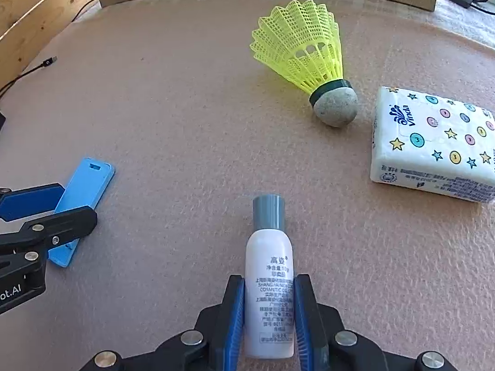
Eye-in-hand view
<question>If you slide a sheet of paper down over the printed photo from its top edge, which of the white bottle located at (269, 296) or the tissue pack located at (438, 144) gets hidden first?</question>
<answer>the tissue pack</answer>
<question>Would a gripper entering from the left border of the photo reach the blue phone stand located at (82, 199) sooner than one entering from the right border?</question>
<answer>yes</answer>
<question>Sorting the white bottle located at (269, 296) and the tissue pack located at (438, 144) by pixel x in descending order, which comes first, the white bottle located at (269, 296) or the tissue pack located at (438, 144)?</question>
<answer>the tissue pack</answer>
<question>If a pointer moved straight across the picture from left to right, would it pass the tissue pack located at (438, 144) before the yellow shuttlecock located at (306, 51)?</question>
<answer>no</answer>
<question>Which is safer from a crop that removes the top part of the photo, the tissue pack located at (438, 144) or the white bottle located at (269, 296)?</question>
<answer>the white bottle</answer>
